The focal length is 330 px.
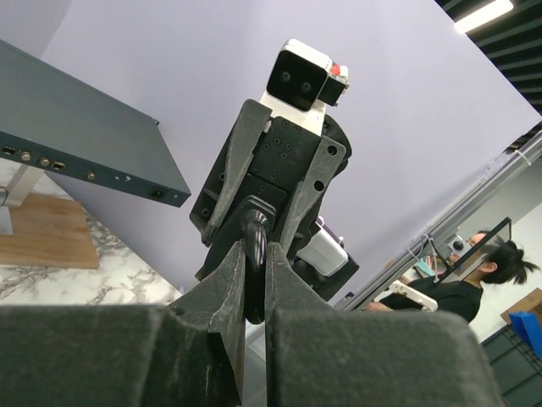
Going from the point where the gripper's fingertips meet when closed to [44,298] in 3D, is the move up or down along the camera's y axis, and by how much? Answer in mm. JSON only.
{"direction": "down", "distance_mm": 157}

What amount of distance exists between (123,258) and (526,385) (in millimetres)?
2492

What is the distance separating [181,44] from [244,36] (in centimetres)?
15.6

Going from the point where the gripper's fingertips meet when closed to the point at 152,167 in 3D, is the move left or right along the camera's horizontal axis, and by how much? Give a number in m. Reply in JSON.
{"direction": "left", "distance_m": 0.231}

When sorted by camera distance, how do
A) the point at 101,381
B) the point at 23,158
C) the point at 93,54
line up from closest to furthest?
the point at 101,381 < the point at 23,158 < the point at 93,54

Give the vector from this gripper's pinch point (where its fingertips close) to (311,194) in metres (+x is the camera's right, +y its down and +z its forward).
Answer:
(0.033, -0.028, 0.084)

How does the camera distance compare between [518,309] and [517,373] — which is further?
[518,309]

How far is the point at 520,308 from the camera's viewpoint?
2447mm

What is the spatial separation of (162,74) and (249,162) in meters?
0.71

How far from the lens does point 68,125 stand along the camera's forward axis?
542mm

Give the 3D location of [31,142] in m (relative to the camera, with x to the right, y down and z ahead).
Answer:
(-0.334, -0.091, 0.454)

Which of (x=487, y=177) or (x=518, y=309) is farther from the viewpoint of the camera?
(x=518, y=309)

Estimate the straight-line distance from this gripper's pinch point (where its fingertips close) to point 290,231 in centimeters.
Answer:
5.8

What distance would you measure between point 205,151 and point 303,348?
0.86 meters

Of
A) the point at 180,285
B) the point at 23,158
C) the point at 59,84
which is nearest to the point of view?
the point at 23,158

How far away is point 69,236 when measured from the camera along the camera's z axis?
778 mm

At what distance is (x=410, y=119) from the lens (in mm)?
782

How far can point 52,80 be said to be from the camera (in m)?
0.61

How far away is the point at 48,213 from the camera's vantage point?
785 mm

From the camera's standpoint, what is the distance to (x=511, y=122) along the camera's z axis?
2.486 feet

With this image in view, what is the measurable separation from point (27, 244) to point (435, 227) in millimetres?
921

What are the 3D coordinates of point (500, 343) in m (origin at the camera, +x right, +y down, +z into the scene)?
(1.621, 0.972, 2.344)

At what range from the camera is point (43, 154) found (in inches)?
18.65

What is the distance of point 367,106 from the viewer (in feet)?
2.58

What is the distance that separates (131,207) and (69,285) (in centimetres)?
28.5

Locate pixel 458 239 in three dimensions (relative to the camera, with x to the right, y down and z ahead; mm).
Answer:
(449, 77, 798)

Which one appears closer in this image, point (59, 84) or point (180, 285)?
point (59, 84)
